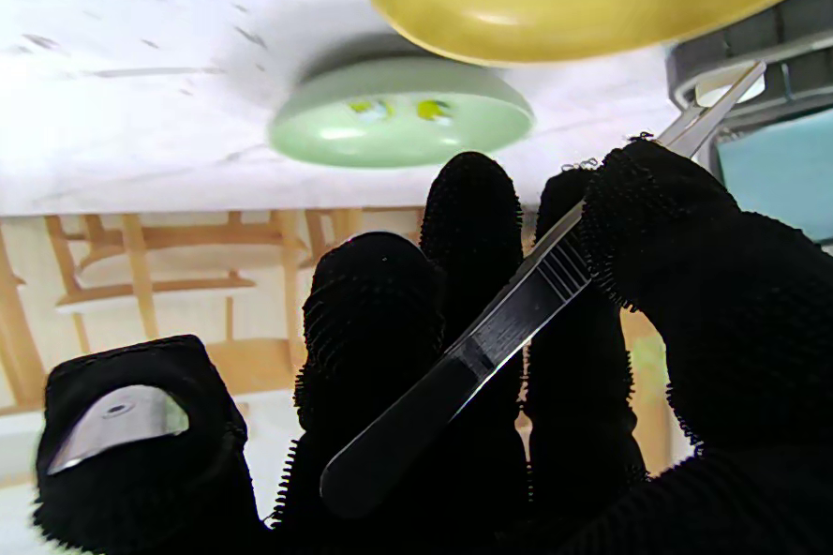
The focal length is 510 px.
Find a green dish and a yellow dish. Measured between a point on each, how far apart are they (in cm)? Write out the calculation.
Green dish: at (372, 127), depth ≈ 21.0 cm
Yellow dish: at (488, 4), depth ≈ 12.2 cm
Gap in the image plane ≈ 4.5 cm
Depth gap = 21.0 - 12.2 = 8.8 cm
Distance = √(gap in the image plane² + depth gap²) = √(4.5² + 8.8²) = 9.9 cm
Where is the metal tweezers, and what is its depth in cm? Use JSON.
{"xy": [364, 470], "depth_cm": 8.9}
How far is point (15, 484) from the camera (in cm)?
43.1
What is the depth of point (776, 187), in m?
0.220
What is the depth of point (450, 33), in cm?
12.3
